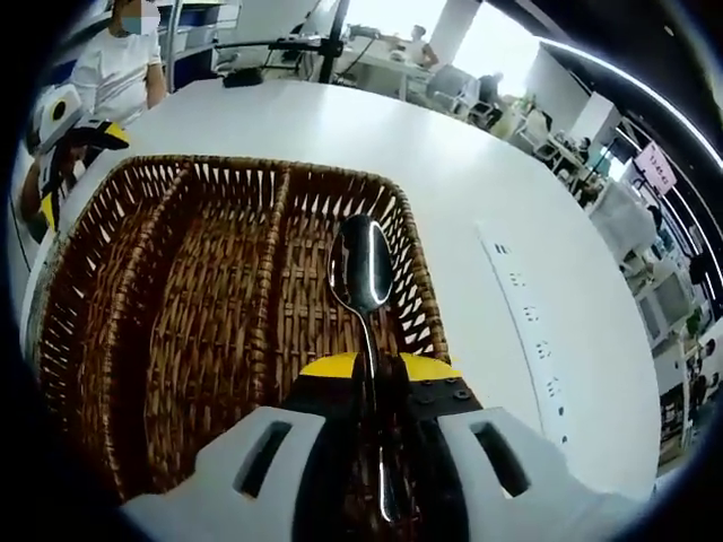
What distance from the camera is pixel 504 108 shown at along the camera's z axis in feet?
9.473

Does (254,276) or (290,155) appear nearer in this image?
(254,276)

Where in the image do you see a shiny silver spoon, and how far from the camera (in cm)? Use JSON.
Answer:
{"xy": [362, 271], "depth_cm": 15.0}

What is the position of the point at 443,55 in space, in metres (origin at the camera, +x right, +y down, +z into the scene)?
(1.092, -3.094, 2.730)

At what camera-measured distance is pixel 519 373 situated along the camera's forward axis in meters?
0.158

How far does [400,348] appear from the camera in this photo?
0.472 ft

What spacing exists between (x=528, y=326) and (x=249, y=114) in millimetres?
466

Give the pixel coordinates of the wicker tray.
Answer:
(170,328)

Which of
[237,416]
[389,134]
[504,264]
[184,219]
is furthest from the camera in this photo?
[389,134]

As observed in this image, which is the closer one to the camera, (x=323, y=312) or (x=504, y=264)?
(x=323, y=312)

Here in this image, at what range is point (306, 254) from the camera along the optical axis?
17.0 cm

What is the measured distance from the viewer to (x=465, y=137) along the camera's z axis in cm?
49.8

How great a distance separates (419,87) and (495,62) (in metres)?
2.148

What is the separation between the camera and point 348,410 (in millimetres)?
63

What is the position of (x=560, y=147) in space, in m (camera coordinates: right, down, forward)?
(2.549, -1.418, 2.296)

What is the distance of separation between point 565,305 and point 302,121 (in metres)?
0.453

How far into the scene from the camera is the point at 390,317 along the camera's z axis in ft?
0.514

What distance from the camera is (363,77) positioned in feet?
6.519

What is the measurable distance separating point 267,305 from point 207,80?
2.252ft
